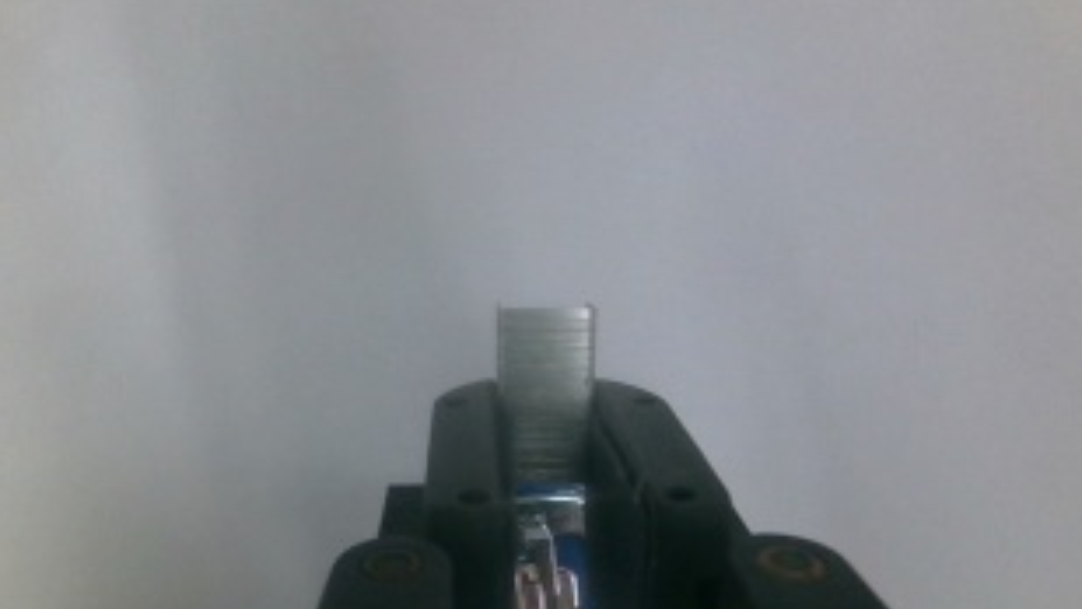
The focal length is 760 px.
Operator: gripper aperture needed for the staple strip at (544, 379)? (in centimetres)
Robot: approximately 1.1 centimetres
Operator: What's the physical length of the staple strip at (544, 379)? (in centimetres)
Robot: approximately 2.3 centimetres
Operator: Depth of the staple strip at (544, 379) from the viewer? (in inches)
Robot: approximately 4.0 inches
